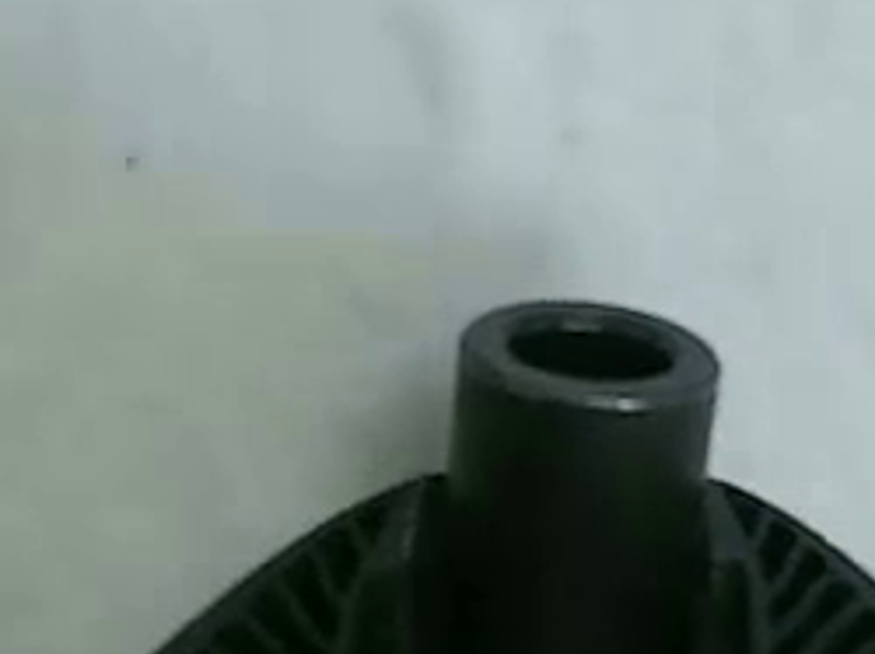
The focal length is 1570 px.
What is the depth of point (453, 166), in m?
0.126
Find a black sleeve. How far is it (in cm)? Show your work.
Location: (575, 515)
Edge pixels: (441, 559), (707, 574)
Size in pixels = √((707 - 441)² + (574 - 559)²) = 266 px
Physical size ≈ 2.0 cm
Depth = focal length · physical size / size in pixels = 1570 · 2.0 / 266 = 11.8 cm
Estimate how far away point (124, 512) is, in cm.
13.1
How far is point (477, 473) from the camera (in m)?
0.115
